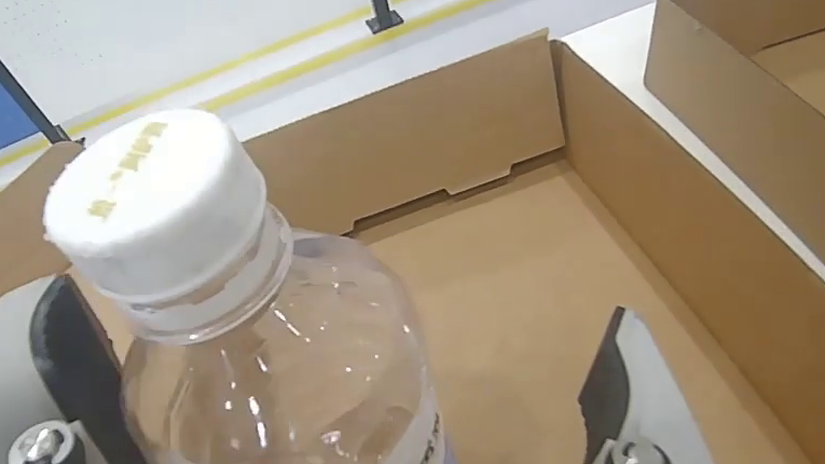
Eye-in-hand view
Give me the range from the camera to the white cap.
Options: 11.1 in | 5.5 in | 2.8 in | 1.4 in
2.8 in

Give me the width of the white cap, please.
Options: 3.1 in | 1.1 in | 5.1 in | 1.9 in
1.1 in

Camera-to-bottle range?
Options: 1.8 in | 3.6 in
3.6 in

